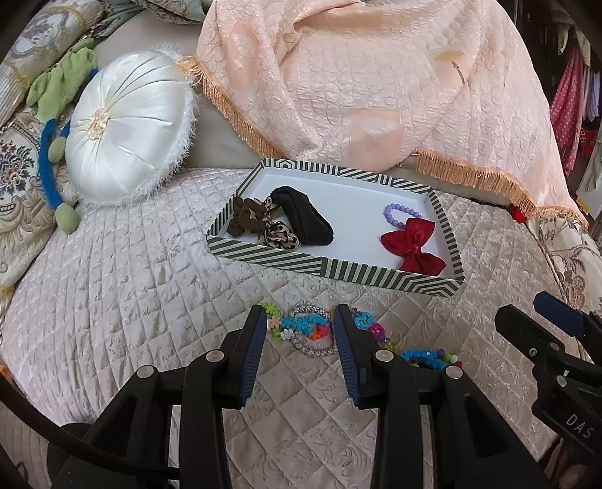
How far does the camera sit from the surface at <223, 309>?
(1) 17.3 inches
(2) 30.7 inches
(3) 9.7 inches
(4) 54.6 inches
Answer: 3
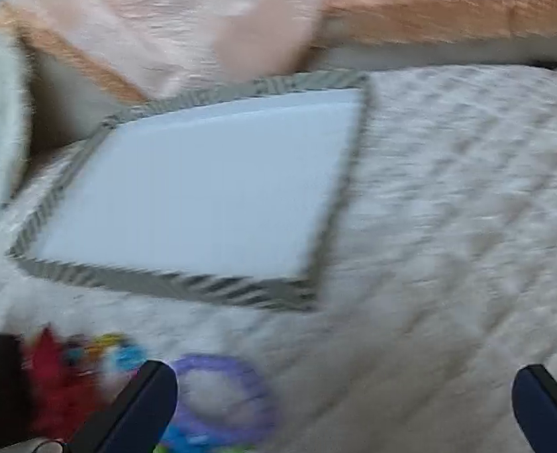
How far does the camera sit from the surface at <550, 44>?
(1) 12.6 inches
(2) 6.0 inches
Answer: 1
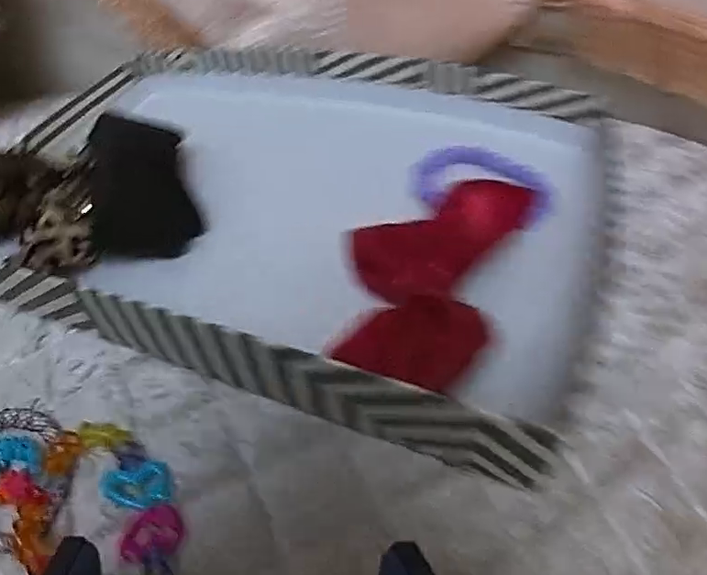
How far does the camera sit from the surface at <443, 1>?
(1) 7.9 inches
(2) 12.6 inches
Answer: 2
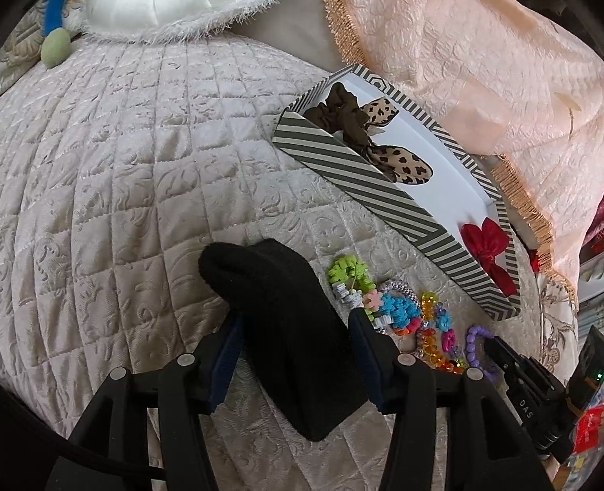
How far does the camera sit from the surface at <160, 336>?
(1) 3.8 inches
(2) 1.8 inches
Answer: 1
